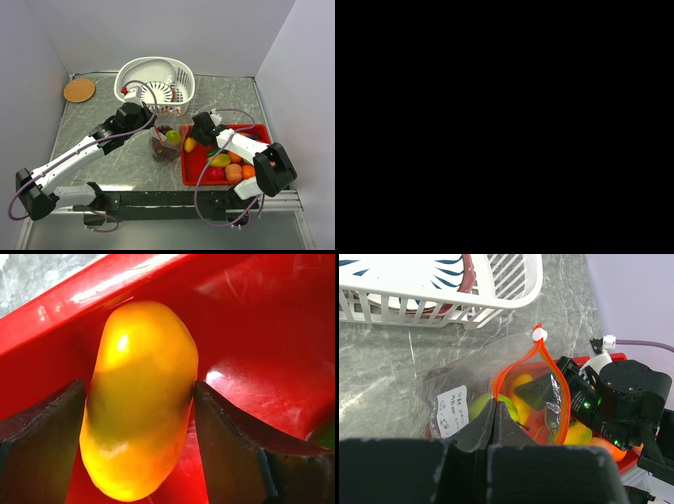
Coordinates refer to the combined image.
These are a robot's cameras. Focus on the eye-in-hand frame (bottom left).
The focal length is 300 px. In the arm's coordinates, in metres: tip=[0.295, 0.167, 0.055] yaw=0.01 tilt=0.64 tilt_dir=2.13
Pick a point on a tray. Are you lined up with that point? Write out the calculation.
Tray: pixel (127, 268)
Going straight down, the gripper lands at: (137, 388)
Error right in the image ~ 0.011 m, ignoring height (the point only appears left of the landing spot because of the viewpoint)
Error up in the image ~ 0.060 m
Image right, in the arm's axes = (cos(yaw), sin(yaw)) = (cos(0.01), sin(0.01)) = (1.000, 0.010)
Image up, in the arm's axes = (-sin(yaw), cos(yaw)) = (-0.010, 1.000)
Move = error right * image right + error up * image up = 0.011 * (1.000, 0.010) + 0.060 * (-0.010, 1.000) = (0.010, 0.060) m
Goal = tip + move = (0.295, 0.167) + (0.010, 0.060) = (0.305, 0.227) m
Distance to move = sqrt(0.010**2 + 0.060**2) = 0.061 m
Lined up (within 0.02 m)? 0.061 >= 0.02, so no
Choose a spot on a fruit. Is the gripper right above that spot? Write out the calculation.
Fruit: pixel (141, 360)
Going straight down, the gripper lands at: (137, 388)
Error right in the image ~ 0.010 m
Error up in the image ~ 0.022 m
Image right, in the arm's axes = (cos(yaw), sin(yaw)) = (cos(0.01), sin(0.01)) = (1.000, 0.010)
Image up, in the arm's axes = (-sin(yaw), cos(yaw)) = (-0.010, 1.000)
Move = error right * image right + error up * image up = 0.010 * (1.000, 0.010) + 0.022 * (-0.010, 1.000) = (0.010, 0.022) m
Goal = tip + move = (0.295, 0.167) + (0.010, 0.022) = (0.305, 0.189) m
Distance to move = sqrt(0.010**2 + 0.022**2) = 0.024 m
Lined up (within 0.02 m)? 0.024 >= 0.02, so no
